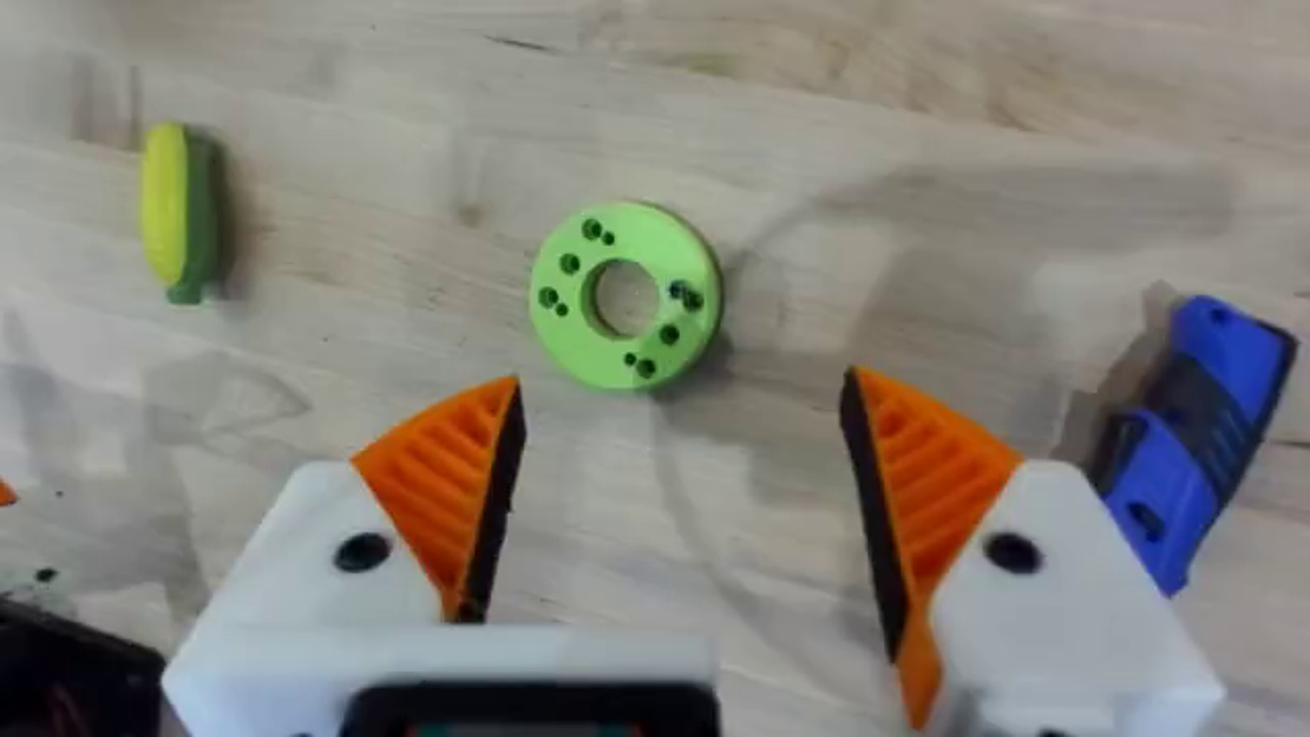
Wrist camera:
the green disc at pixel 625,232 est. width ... 3.6in
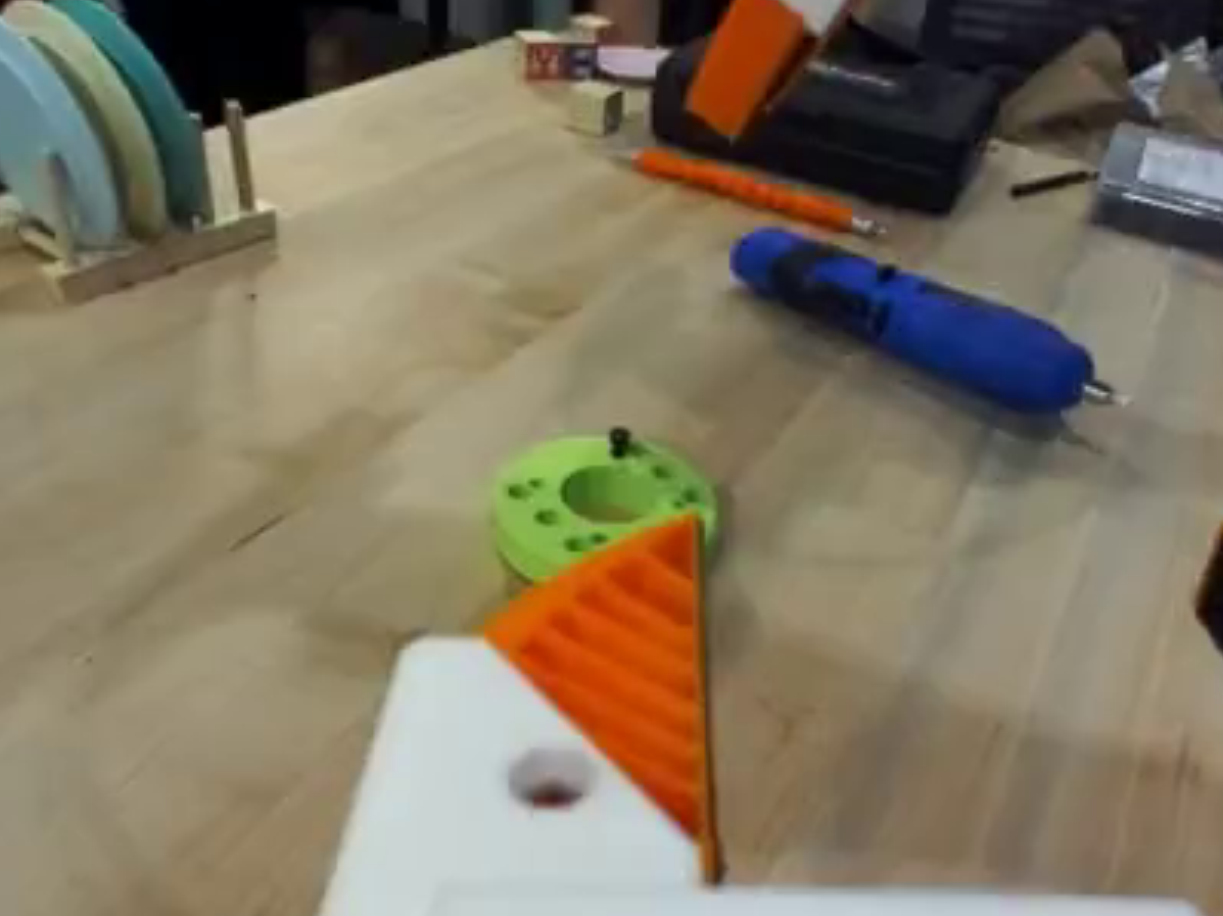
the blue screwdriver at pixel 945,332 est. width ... 1.6in
